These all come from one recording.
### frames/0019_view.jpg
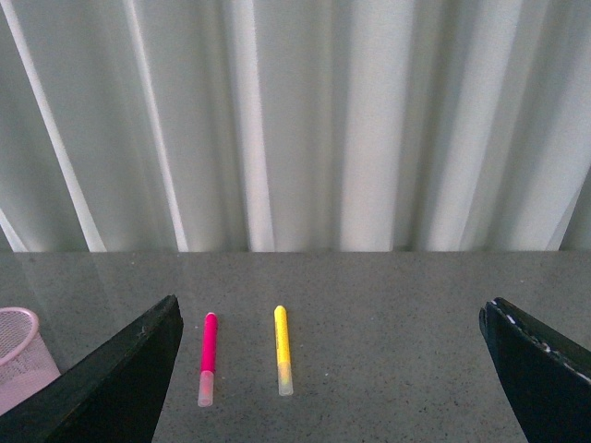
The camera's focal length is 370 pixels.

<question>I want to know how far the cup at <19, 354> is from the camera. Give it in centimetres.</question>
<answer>33.7 cm</answer>
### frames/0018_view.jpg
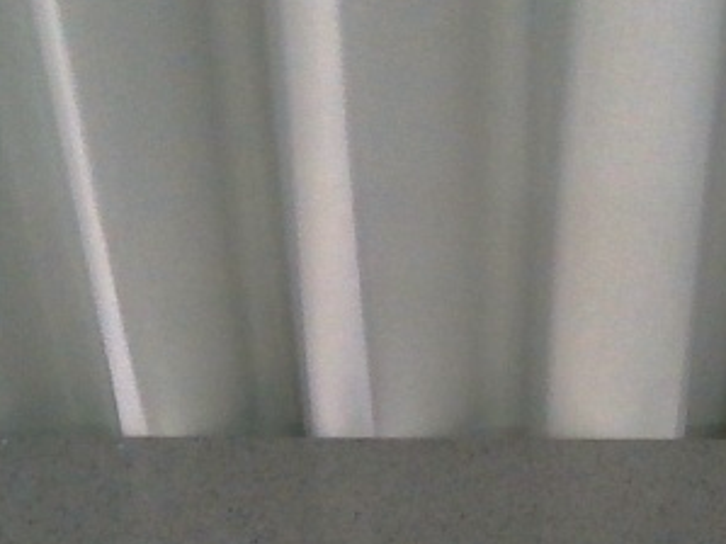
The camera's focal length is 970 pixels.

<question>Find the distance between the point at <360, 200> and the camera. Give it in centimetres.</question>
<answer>56.4 cm</answer>
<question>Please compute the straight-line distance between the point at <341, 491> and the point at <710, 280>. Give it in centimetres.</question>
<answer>26.5 cm</answer>
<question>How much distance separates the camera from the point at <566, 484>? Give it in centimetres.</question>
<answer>58.2 cm</answer>
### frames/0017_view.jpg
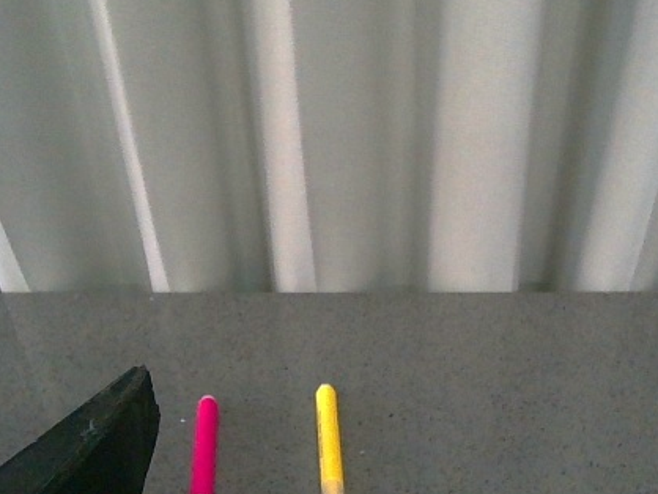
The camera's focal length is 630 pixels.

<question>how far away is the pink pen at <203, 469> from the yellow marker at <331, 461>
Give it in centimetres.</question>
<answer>8.9 cm</answer>
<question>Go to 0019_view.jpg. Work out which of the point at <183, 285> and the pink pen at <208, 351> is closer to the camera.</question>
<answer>the pink pen at <208, 351></answer>
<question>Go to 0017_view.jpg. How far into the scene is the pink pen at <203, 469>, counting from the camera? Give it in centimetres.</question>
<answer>43.7 cm</answer>
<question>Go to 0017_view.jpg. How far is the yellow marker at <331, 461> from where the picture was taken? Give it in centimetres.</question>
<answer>44.1 cm</answer>
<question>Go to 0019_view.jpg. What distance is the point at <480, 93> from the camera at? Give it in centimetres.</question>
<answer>49.5 cm</answer>
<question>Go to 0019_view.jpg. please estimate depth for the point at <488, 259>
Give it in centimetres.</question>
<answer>61.8 cm</answer>
